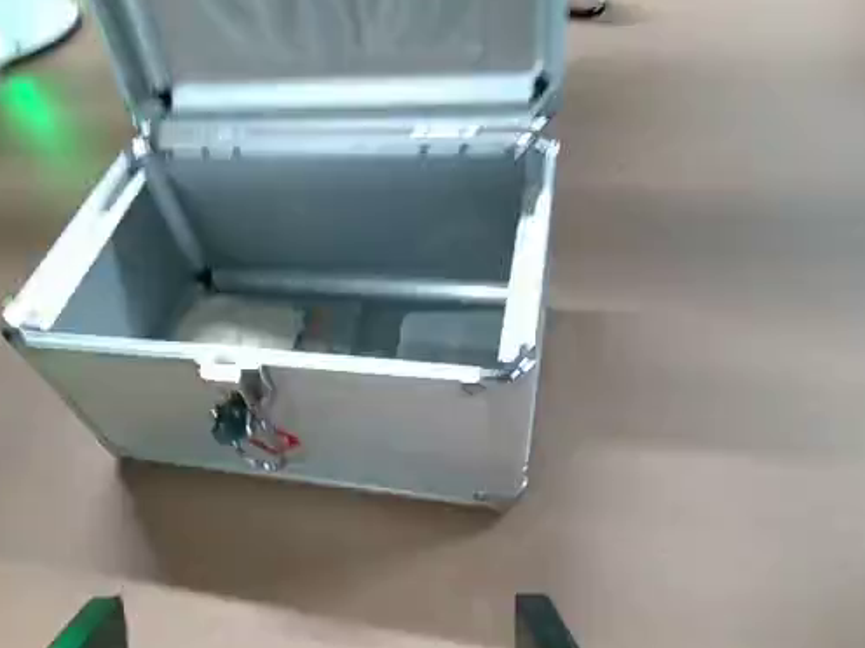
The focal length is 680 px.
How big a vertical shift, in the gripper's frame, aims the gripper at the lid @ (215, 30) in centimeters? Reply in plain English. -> I'd say 21.7cm up.
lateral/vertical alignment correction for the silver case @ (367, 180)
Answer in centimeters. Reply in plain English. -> I'd say 1.0cm to the right and 13.3cm up.
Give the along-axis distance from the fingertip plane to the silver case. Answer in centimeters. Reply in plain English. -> 25.1cm in the pointing direction.
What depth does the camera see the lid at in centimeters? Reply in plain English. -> That's 38.0cm.
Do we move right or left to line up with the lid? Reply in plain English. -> The answer is left.
